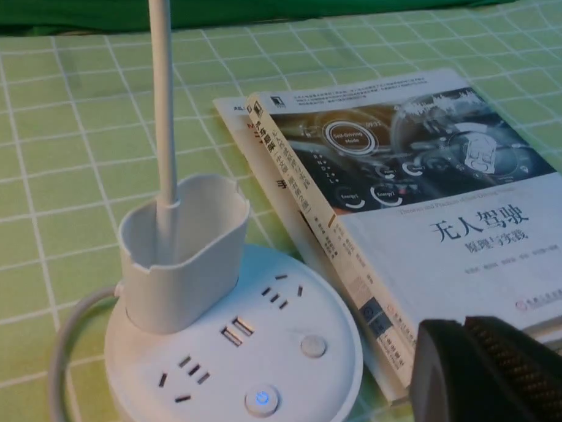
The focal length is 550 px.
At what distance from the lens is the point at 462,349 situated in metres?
0.103

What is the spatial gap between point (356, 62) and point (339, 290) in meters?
0.303

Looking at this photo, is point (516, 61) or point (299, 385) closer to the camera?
point (299, 385)

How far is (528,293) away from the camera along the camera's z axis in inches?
12.97

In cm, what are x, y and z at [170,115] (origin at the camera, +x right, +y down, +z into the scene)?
(-4.9, -4.3, 24.6)

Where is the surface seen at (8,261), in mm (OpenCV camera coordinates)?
(-169, 31, 336)

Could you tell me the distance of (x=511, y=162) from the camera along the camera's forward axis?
0.421 metres

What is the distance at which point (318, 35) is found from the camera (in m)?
0.605

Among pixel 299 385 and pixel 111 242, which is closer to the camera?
pixel 299 385

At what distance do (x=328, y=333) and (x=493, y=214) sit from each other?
0.154m

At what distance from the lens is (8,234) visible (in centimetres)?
35.0

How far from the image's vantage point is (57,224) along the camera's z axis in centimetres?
36.3

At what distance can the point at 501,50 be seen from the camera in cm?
64.3

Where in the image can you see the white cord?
[61,343]

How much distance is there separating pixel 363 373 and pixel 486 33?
1.638ft

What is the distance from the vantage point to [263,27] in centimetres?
60.0

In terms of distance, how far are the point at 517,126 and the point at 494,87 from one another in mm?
65
